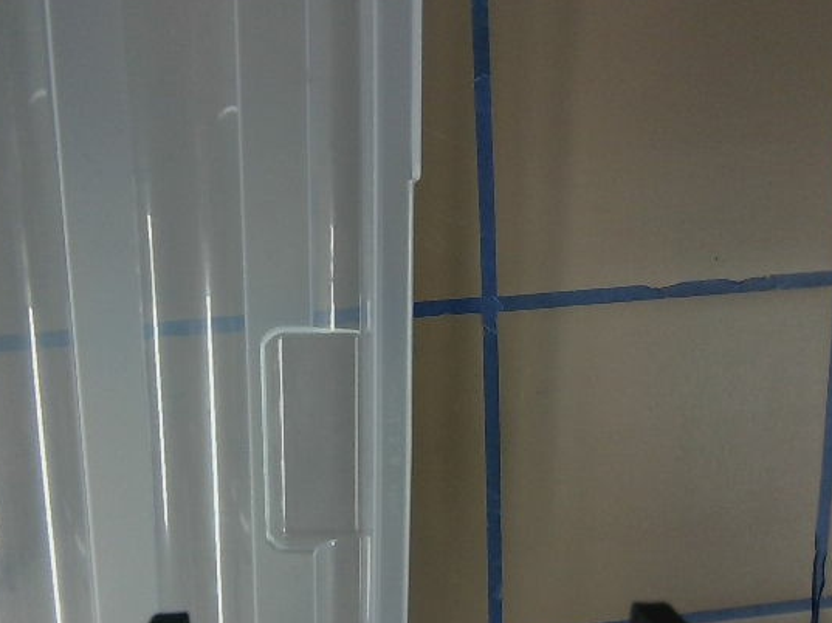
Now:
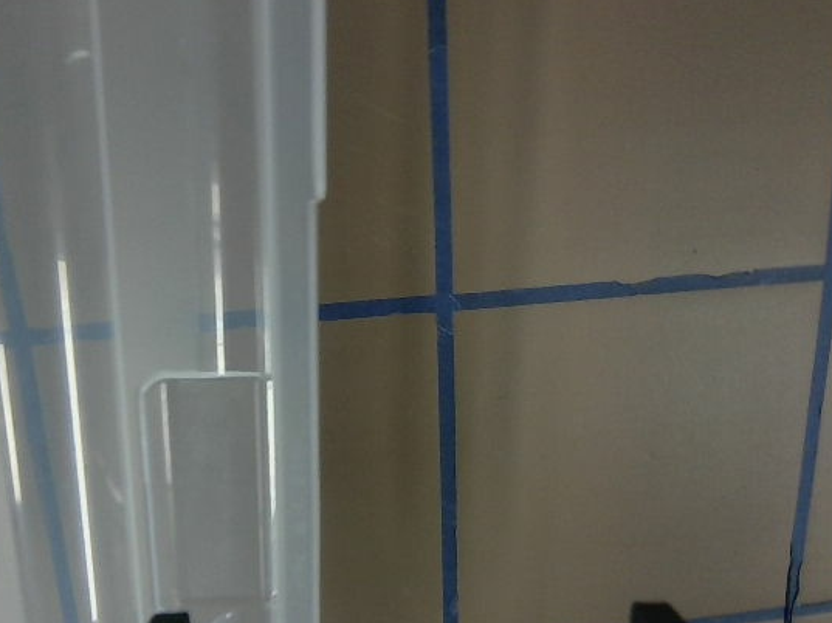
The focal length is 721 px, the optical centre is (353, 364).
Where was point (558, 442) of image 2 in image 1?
[594, 435]
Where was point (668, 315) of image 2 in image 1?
[693, 317]
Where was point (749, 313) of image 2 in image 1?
[767, 316]
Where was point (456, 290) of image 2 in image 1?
[499, 293]
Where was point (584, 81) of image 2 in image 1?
[613, 106]
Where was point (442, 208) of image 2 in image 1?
[487, 219]
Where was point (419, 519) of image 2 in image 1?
[465, 508]
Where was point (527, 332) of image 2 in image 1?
[564, 332]
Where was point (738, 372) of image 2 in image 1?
[759, 370]
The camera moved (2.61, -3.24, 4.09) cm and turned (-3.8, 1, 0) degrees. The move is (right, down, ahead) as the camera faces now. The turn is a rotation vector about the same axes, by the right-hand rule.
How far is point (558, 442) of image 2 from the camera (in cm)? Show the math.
Match in image 1: (594, 435)
Lens distortion: small
With the camera's turn undone = (594, 435) rotated by (3.8, -1, 0) degrees = (579, 387)
Shift in y = 387 - 442 = -55 px
Pixels from centre = 387 - 364 = 23 px
Depth = (focal length * move down - pixels from centre * move ahead) / shift = (721 * (-3.24) - 23 * 4.09) / (-55) = (-2336.04 - 94.07) / (-55) = -2430.11 / (-55) = 44.2 cm
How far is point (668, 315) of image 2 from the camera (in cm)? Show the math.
Match in image 1: (693, 317)
Lens distortion: small
With the camera's turn undone = (693, 317) rotated by (3.8, -1, 0) degrees = (680, 269)
Shift in y = 269 - 315 = -46 px
Pixels from centre = 269 - 364 = -95 px
Depth = (focal length * move down - pixels from centre * move ahead) / shift = (721 * (-3.24) - (-95) * 4.09) / (-46) = (-2336.04 - (-388.55)) / (-46) = -1947.49 / (-46) = 42.3 cm
